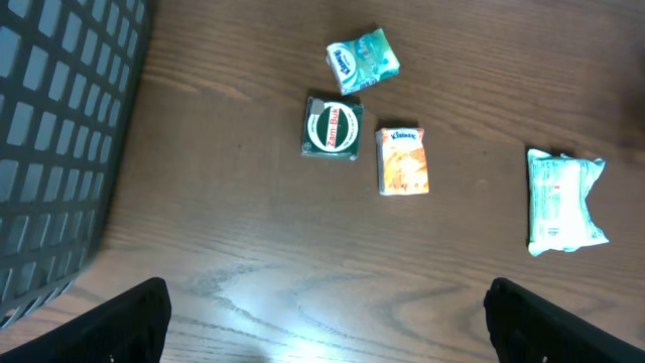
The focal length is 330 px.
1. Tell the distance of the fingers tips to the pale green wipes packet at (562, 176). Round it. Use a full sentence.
The fingertips are 16 inches from the pale green wipes packet at (562, 176).
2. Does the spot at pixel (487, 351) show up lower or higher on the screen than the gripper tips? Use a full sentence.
The spot at pixel (487, 351) is lower in the photo.
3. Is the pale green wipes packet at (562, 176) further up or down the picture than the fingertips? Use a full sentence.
In the picture, the pale green wipes packet at (562, 176) appears further up.
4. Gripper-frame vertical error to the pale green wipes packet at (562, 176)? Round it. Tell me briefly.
The gripper should go 4 inches down.
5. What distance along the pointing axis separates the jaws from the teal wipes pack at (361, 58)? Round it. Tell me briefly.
12 inches forward.
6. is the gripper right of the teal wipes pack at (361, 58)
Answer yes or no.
no
